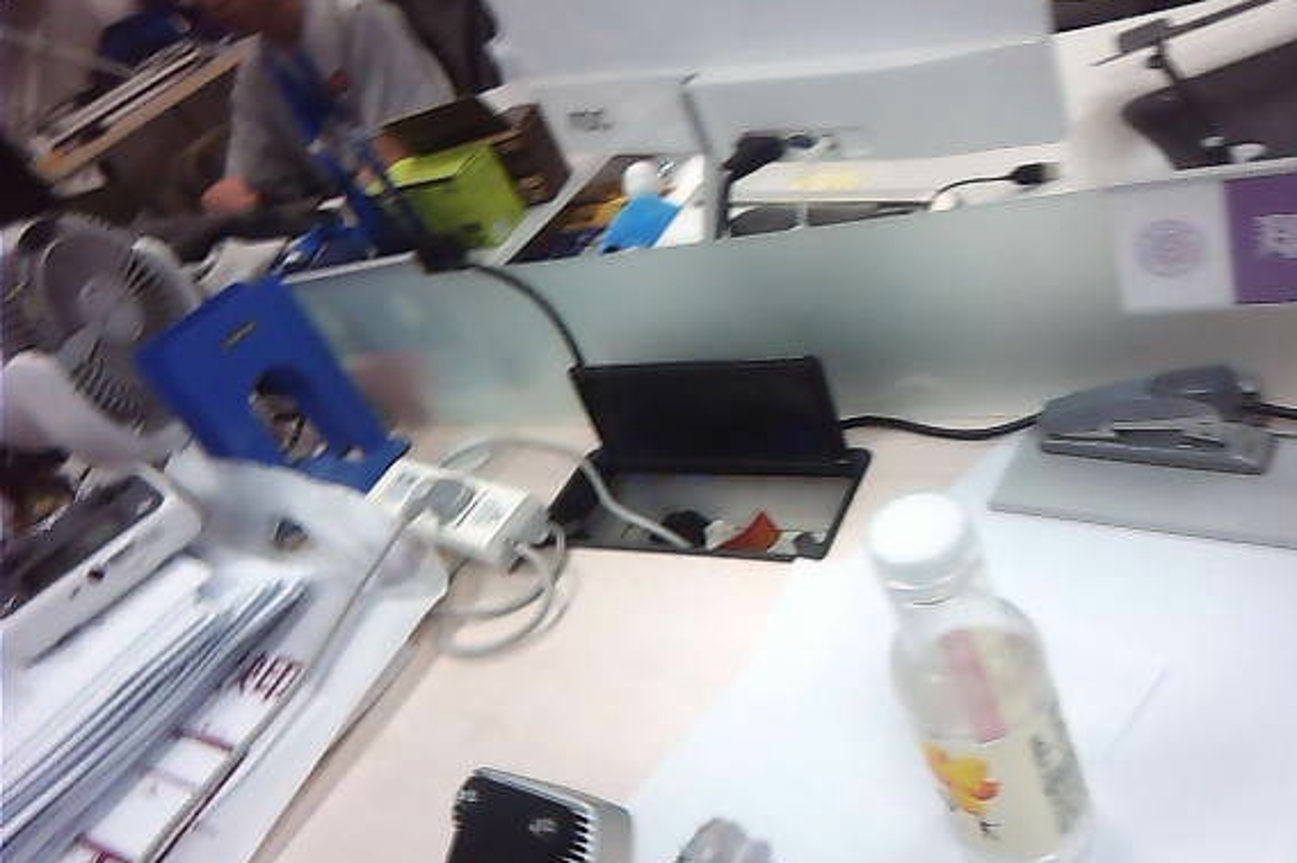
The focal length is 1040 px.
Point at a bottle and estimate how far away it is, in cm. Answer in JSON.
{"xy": [971, 679], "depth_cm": 39.9}
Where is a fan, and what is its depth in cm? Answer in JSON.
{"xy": [87, 291], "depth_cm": 98.1}
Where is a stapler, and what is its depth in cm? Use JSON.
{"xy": [1174, 418], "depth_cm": 61.7}
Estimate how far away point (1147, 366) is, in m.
0.65
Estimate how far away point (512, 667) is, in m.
0.72
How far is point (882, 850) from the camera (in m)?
0.52
